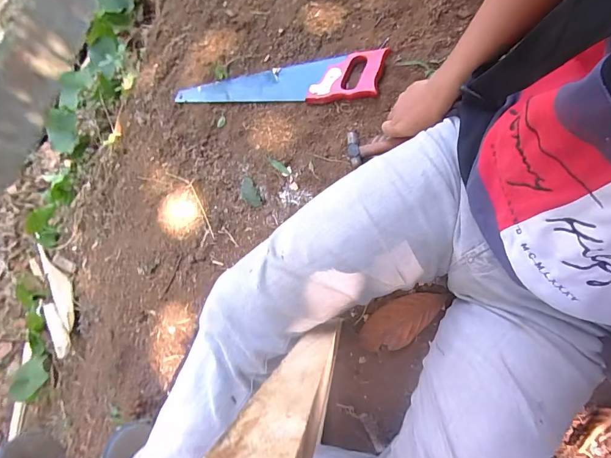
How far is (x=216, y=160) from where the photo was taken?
750mm

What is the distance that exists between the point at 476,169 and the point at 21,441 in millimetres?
731

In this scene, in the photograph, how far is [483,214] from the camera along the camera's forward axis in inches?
13.86

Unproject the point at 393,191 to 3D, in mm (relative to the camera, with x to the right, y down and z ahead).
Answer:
(101, -43, 398)

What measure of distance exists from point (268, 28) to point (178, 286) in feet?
1.816

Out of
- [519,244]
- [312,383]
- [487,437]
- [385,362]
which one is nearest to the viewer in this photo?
[312,383]

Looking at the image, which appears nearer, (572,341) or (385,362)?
(572,341)

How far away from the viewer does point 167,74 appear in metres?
0.883

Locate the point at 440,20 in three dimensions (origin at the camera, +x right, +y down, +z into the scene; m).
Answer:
(0.243, -0.374, 0.617)

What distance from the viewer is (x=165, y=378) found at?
713 millimetres

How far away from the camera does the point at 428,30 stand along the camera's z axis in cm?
62.0

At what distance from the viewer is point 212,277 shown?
2.216ft

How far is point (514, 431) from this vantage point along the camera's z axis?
33.5 cm

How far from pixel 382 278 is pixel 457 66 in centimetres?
27.6

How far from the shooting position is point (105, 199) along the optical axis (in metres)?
1.252

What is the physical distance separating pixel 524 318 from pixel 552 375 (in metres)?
0.062

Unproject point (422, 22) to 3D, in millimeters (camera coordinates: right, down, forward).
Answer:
(211, -371, 624)

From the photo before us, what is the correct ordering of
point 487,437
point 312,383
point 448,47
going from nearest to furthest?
point 312,383
point 487,437
point 448,47

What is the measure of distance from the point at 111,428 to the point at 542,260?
0.834 m

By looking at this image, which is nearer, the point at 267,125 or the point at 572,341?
the point at 572,341

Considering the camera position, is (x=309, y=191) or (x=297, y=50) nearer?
(x=309, y=191)

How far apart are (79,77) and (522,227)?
1911mm

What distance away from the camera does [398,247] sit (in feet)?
1.317
